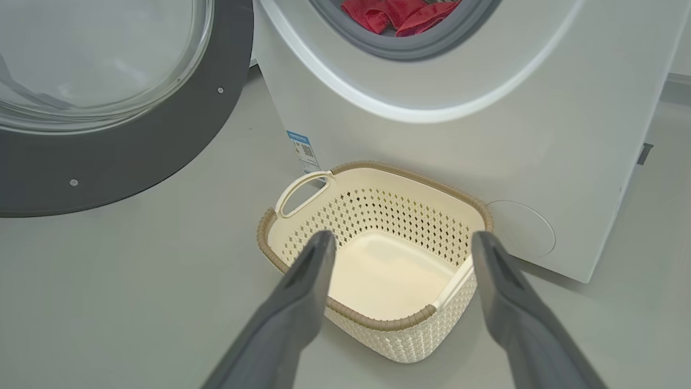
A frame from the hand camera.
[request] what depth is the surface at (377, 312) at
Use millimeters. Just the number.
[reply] 497
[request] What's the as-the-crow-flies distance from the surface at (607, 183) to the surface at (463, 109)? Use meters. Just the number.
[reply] 0.183
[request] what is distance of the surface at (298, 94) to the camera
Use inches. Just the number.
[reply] 24.8
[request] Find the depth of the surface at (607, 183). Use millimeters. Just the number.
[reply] 347
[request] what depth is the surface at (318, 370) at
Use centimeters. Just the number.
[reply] 44.8
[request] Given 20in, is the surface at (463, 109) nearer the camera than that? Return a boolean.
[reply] true
